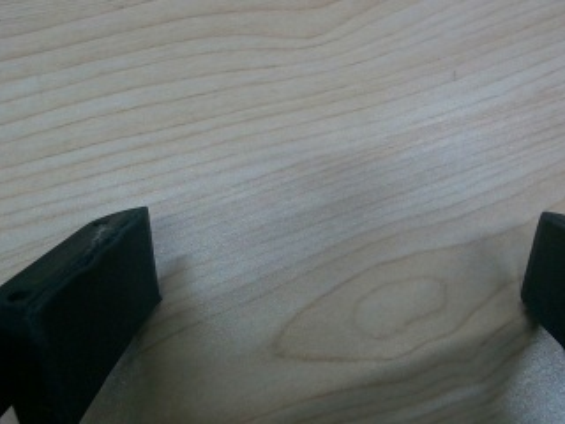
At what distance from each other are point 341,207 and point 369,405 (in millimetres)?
49

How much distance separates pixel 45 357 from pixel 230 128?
7.9 cm

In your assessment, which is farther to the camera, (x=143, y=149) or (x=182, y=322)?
(x=143, y=149)

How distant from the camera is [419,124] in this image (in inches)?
4.56

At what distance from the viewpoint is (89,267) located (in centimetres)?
6.5

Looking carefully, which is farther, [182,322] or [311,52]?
[311,52]

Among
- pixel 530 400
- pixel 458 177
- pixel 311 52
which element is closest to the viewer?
pixel 530 400

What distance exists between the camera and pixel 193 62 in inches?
5.12

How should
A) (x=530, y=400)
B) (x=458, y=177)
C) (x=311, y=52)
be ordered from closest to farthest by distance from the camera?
(x=530, y=400) → (x=458, y=177) → (x=311, y=52)

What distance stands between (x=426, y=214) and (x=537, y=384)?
47mm

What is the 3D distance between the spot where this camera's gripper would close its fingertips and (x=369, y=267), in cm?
1.8

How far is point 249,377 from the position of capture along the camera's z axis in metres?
0.09

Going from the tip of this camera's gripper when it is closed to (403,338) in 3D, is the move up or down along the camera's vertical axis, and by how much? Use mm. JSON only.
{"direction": "down", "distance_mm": 23}

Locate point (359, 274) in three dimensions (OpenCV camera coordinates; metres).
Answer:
(0.020, 0.016, 0.097)

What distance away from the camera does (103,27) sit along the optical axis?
0.14m

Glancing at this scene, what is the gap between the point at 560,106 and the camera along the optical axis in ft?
0.38

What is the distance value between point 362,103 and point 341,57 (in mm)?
21

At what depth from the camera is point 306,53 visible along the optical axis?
0.13m

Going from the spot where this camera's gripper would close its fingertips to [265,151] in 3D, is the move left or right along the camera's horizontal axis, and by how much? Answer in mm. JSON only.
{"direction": "left", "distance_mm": 21}

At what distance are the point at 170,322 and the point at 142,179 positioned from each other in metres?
0.04

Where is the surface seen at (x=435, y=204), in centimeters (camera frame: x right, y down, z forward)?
(4.3, -0.2, 10.4)

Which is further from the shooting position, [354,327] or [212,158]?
[212,158]

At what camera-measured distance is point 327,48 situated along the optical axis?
0.429ft

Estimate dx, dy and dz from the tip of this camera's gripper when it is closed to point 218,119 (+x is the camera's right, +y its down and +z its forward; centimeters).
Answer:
(-3.6, -3.6, 0.7)

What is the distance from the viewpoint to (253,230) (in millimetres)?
104

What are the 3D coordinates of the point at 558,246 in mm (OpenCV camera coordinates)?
(55, 7, 72)

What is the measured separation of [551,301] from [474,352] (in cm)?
2.2
